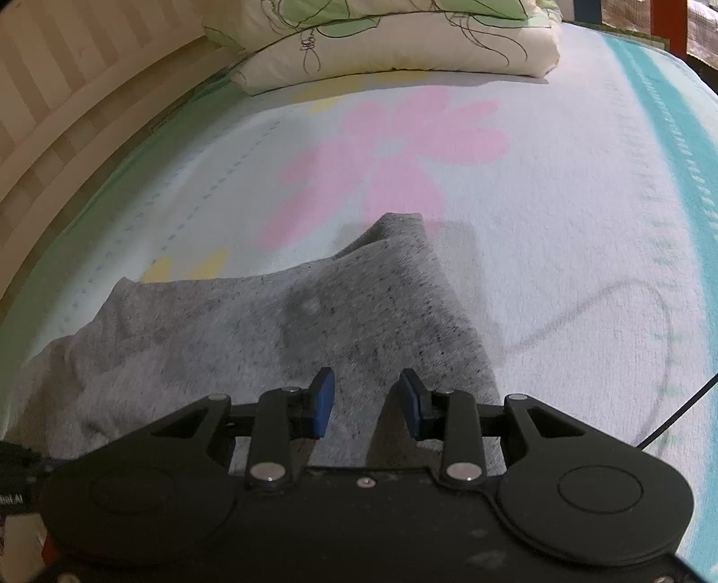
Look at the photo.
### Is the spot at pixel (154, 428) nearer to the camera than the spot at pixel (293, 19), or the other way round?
the spot at pixel (154, 428)

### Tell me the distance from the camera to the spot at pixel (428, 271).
15.2 cm

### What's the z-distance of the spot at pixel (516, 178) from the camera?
25.6 cm

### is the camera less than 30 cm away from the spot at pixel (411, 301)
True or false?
true

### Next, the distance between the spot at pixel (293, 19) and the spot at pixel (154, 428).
64.5 cm

